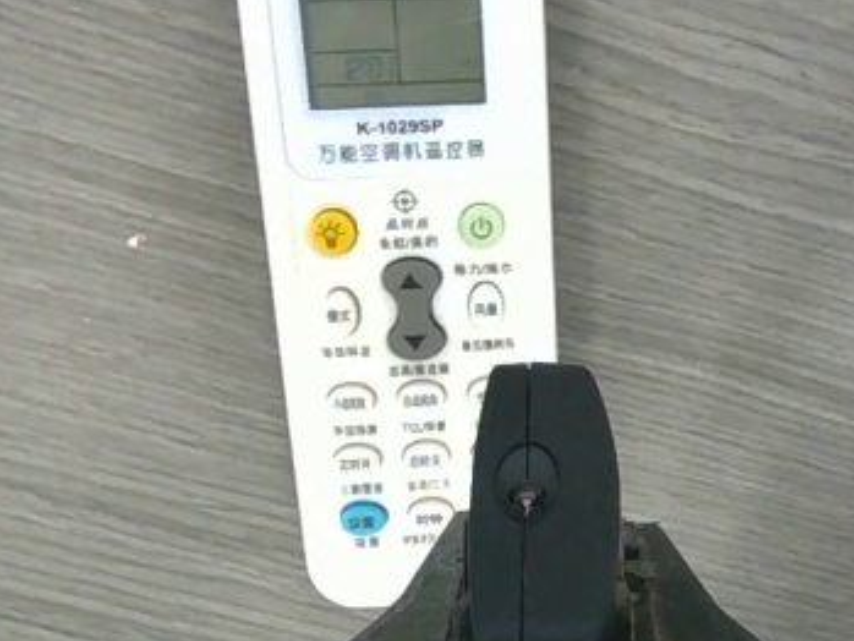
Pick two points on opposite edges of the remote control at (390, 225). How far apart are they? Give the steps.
Physical size ≈ 4.8 cm
Endpoints: (266, 231), (549, 219)
Apparent size = √((549 - 266)² + (231 - 219)²) = 283 px
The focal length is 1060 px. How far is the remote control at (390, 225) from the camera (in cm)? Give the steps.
Distance = focal length × physical size / apparent size = 1060 × 4.8 / 283 = 18.0 cm
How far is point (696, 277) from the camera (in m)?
0.210
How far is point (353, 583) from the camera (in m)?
0.201
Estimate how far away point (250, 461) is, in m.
0.215
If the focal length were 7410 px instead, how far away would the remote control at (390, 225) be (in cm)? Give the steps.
Distance = focal length × physical size / apparent size = 7410 × 4.8 / 283 = 125.7 cm
